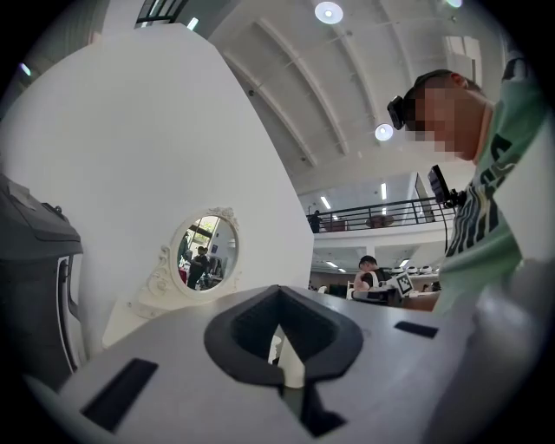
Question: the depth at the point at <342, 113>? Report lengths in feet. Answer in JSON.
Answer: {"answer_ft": 12.6}

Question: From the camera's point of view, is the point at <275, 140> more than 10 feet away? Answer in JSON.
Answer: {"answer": true}

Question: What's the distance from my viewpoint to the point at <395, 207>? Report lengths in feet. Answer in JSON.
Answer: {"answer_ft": 12.0}

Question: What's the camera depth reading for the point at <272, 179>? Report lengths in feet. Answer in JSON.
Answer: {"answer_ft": 5.2}

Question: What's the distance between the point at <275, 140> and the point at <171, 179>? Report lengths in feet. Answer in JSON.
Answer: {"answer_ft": 18.8}

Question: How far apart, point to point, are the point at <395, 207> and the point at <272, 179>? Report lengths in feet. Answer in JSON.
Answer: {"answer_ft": 15.3}

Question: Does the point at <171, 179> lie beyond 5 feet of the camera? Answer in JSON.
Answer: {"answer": false}

